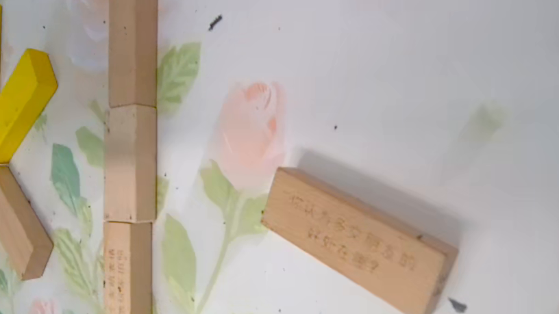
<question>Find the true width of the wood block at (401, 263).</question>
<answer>26 millimeters</answer>
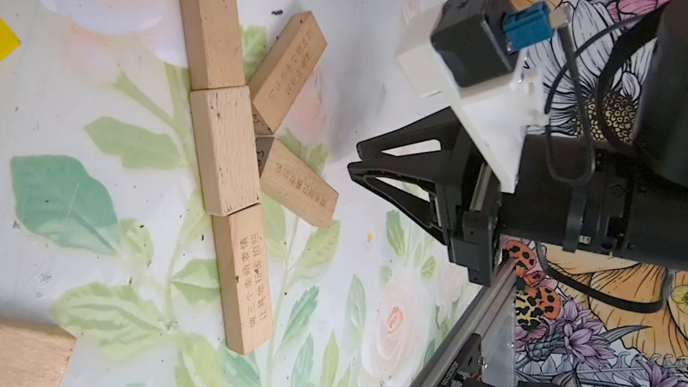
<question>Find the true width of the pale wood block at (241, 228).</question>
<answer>27 millimeters</answer>
